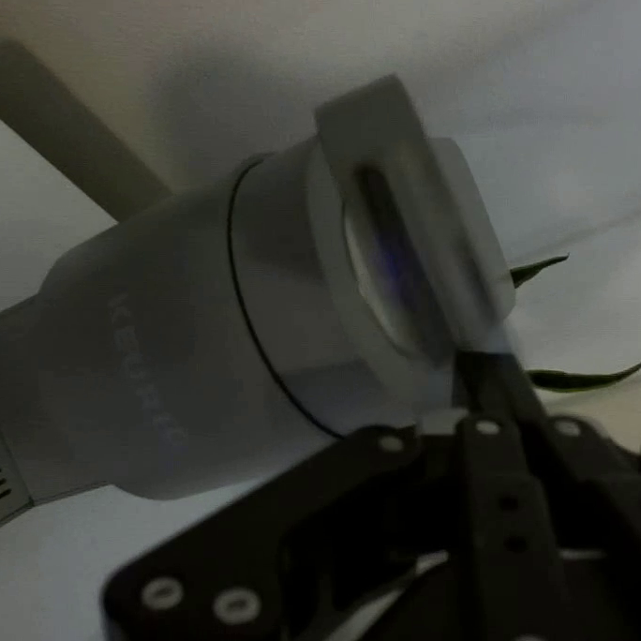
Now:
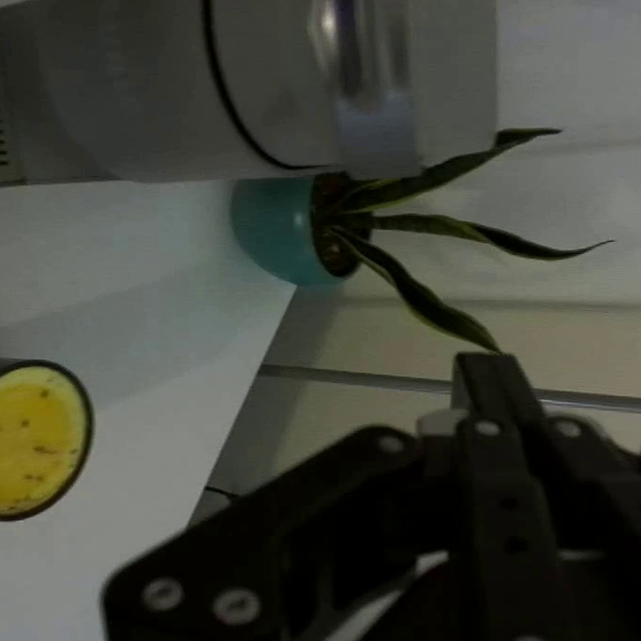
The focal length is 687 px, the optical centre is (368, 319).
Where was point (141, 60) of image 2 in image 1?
[175, 381]
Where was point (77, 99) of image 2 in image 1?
[101, 439]
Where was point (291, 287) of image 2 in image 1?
hidden
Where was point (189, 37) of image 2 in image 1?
[229, 344]
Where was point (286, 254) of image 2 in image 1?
hidden
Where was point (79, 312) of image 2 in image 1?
hidden
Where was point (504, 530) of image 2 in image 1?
on the gripper
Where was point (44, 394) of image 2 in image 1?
out of view
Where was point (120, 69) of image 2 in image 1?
[149, 397]
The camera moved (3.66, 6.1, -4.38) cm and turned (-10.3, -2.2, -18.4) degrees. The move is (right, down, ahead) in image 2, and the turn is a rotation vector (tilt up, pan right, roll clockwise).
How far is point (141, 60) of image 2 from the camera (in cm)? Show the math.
In image 1: (175, 381)
Lens distortion: small
Corrected for the turn = (175, 381) rotated by (10.3, 2.2, 18.4) degrees = (211, 199)
Parallax in y = 199 - 60 = 139 px
Pixels from centre = 199 - 319 = -120 px
Depth = (focal length · move down - pixels from centre · move ahead) / parallax = (687 · 6.1 - (-120) · (-4.38)) / 139 = (4190.7 - 525.6) / 139 = 3665.1 / 139 = 26.4 cm
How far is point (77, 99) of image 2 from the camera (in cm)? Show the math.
In image 1: (101, 439)
Lens distortion: small
Corrected for the turn = (101, 439) rotated by (10.3, 2.2, 18.4) degrees = (127, 231)
Parallax in y = 231 - 99 = 132 px
Pixels from centre = 231 - 319 = -88 px
Depth = (focal length · move down - pixels from centre · move ahead) / parallax = (687 · 6.1 - (-88) · (-4.38)) / 132 = (4190.7 - 385.44) / 132 = 3805.26 / 132 = 28.8 cm
